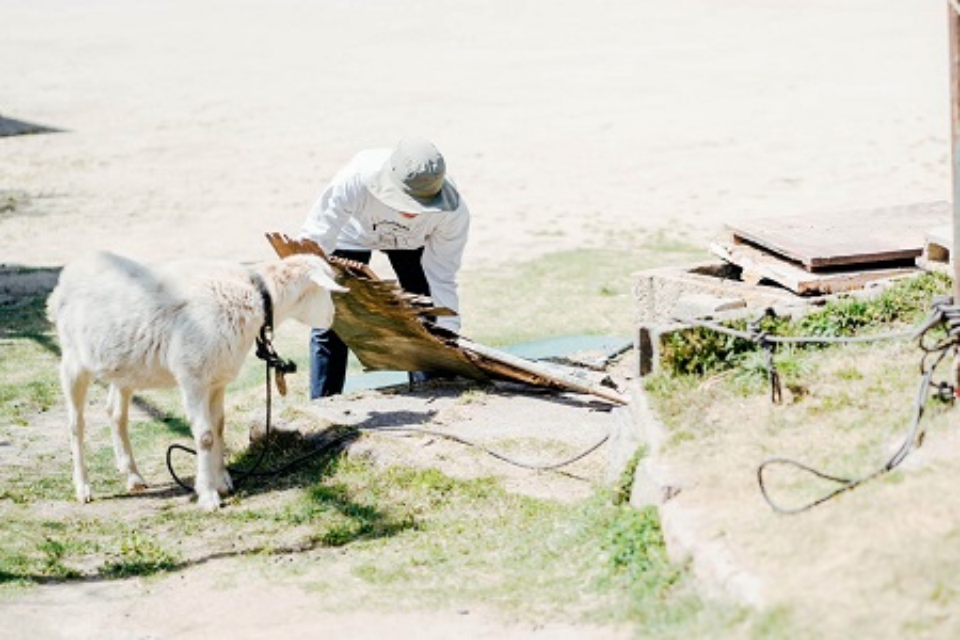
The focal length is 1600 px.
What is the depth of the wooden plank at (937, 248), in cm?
920.3
